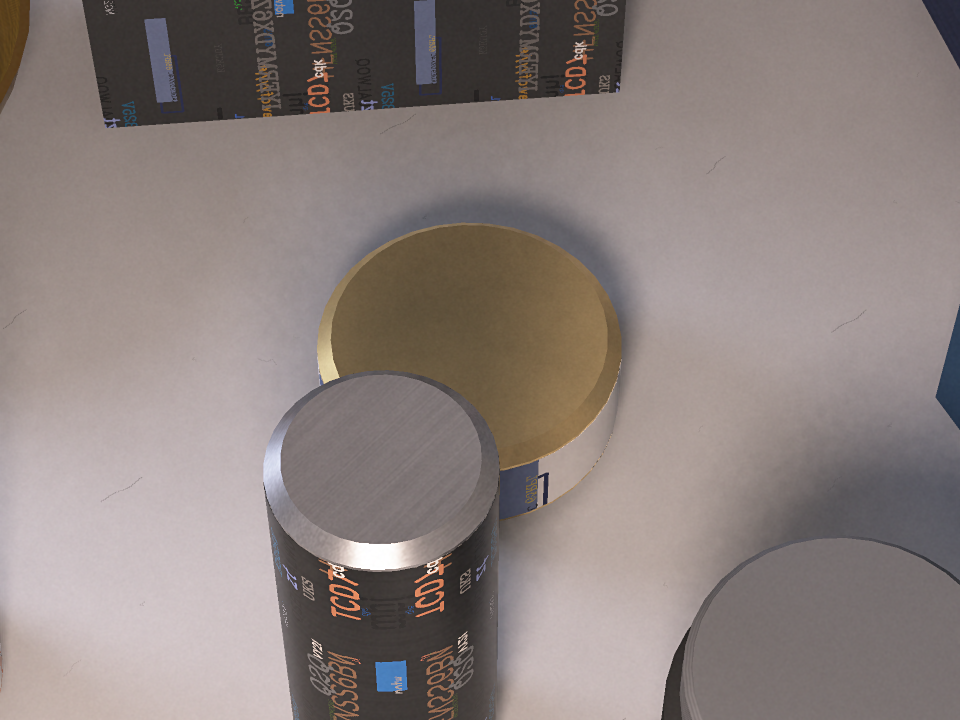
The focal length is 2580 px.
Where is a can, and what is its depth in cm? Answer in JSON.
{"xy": [386, 550], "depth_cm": 56.2}
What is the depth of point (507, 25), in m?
0.780
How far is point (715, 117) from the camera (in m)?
0.806
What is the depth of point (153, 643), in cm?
69.9
